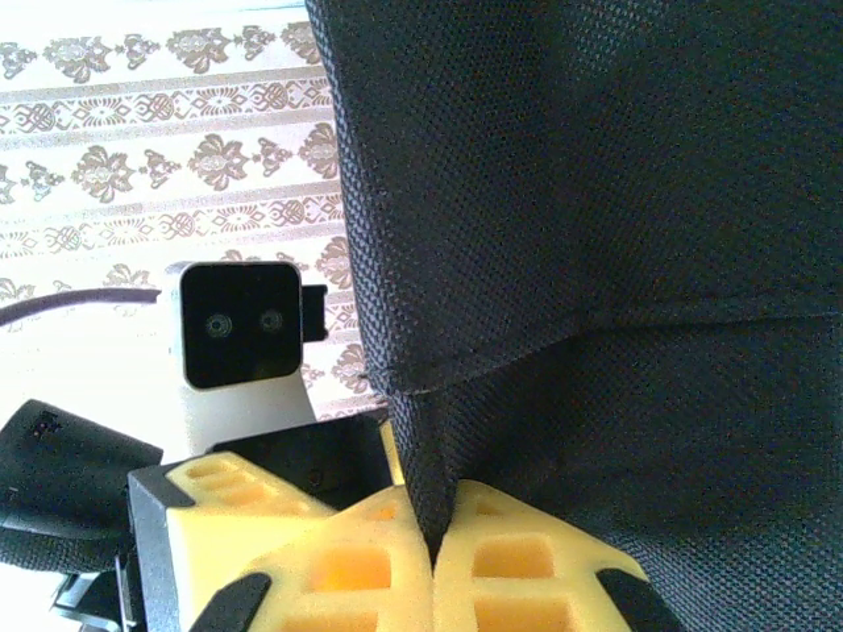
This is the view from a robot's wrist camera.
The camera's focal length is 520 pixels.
How far should the end effector advance along its axis to be level with the fabric near <567, 389>? (in centimeters)
Answer:
1.6
Need the left-right offset of the fabric near <567, 389> wrt the fingertips. (in centimeters)
Answer:
2.7 to the right
on the wrist cam picture how far up or down is the fabric near <567, 389> from where the fingers aim
(in centimeters)
Answer:
1.6 up
